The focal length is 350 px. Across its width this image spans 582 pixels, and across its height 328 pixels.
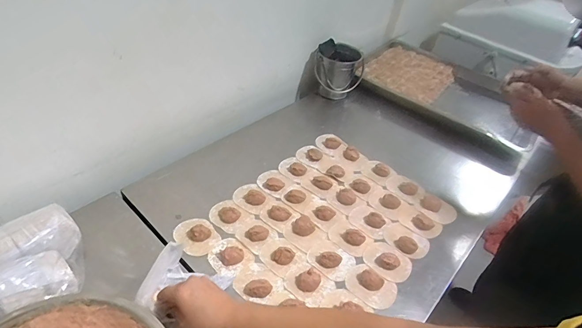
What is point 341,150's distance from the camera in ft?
3.010

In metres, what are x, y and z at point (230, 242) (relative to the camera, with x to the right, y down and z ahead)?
(-0.117, 0.152, 0.674)

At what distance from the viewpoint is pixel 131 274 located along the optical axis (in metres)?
0.630

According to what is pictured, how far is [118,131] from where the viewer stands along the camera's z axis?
2.510 feet

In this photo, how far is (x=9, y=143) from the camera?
59.7cm

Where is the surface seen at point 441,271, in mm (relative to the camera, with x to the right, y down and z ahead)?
(295, 209, 682)

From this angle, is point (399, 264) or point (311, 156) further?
point (311, 156)

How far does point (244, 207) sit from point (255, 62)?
41.3cm

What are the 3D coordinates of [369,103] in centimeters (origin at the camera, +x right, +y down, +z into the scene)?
(24.6, -19.0, 109.5)

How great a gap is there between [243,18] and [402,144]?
57.4cm

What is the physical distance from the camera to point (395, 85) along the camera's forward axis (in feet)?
3.826

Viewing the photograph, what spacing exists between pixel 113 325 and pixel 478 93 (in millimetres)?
1283

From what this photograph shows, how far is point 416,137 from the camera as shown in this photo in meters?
1.035

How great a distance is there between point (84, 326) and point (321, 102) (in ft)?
2.797

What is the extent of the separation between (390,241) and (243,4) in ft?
2.104

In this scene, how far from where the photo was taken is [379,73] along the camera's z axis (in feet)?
4.077

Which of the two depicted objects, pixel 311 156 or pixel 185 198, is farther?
pixel 311 156

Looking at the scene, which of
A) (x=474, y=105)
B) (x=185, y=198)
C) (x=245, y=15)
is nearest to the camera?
(x=185, y=198)

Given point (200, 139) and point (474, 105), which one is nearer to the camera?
point (200, 139)

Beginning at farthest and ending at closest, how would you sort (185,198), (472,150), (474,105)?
(474,105), (472,150), (185,198)

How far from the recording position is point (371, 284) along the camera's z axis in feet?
2.074

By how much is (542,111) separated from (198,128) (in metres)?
0.770

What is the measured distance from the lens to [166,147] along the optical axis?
0.847 meters
